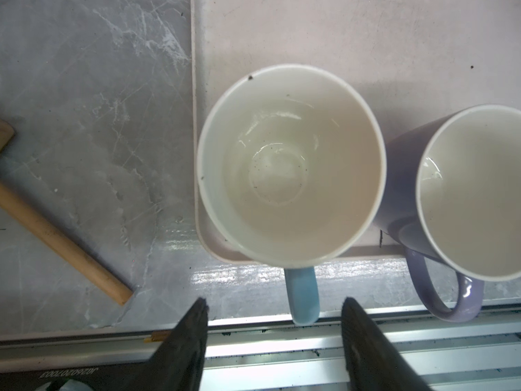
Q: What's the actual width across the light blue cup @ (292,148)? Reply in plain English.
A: The light blue cup @ (292,148) measures 80 millimeters across.
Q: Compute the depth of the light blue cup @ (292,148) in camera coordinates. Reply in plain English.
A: Along the camera's viewing axis, the light blue cup @ (292,148) is 197 millimeters out.
